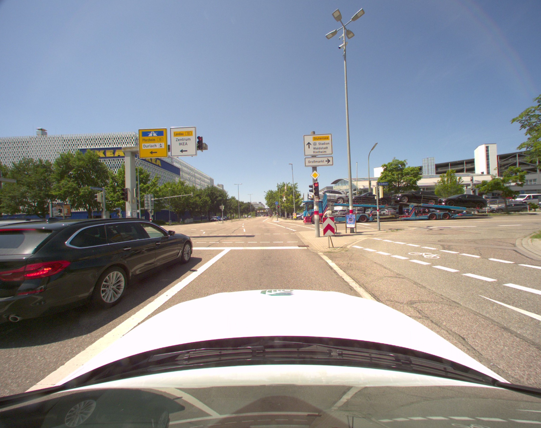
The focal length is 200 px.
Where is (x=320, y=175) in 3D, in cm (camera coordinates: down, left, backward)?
(-222, -276, -1203)

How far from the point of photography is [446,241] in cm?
923

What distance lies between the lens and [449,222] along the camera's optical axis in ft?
61.5

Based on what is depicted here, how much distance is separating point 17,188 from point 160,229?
70.8 m

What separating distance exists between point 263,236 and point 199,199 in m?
64.3

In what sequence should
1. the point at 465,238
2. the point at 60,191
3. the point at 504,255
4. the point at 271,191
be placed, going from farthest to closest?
the point at 271,191
the point at 60,191
the point at 465,238
the point at 504,255

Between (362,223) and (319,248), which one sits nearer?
(319,248)

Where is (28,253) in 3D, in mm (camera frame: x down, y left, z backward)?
(479, 2937, -2422)

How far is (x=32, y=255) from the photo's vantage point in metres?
2.51

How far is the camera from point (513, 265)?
5.32 m

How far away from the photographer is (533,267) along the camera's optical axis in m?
5.11

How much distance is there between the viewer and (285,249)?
27.6 ft

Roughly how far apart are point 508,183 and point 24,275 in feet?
135

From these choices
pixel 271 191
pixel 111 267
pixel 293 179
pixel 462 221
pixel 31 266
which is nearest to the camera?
pixel 31 266

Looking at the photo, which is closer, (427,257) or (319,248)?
(427,257)

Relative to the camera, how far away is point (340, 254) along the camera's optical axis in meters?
7.18

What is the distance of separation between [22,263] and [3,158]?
105337 mm

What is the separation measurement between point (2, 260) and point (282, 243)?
8455 millimetres

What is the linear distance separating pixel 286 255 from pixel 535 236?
1186 centimetres

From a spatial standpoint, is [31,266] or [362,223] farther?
[362,223]

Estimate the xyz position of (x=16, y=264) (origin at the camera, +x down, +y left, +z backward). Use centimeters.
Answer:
(61, 304, -239)

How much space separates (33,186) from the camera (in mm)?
49517

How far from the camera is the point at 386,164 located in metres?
27.2
